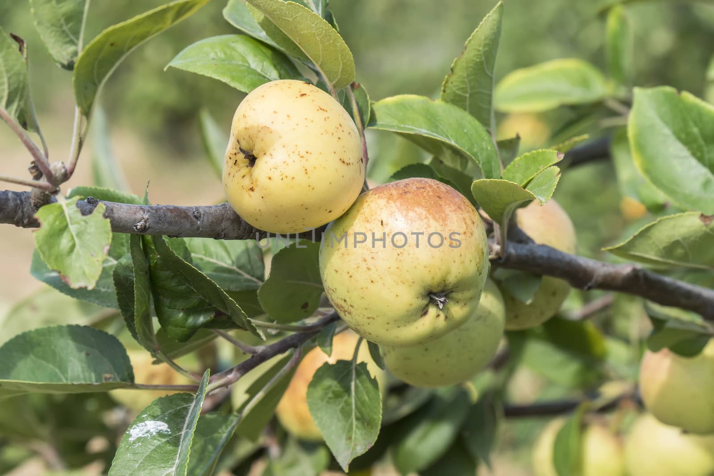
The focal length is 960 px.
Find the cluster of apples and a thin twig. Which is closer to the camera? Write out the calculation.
Cluster of apples: at (380, 240), depth ≈ 39.9 cm
Thin twig: at (268, 354), depth ≈ 45.0 cm
Depths: 39.9 < 45.0
Closer to the camera: cluster of apples
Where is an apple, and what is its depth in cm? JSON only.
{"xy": [405, 262], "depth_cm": 39.6}
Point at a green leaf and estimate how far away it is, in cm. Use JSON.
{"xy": [235, 62], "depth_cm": 43.5}
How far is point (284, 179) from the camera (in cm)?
38.7
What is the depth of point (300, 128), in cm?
39.2
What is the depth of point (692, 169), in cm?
54.5
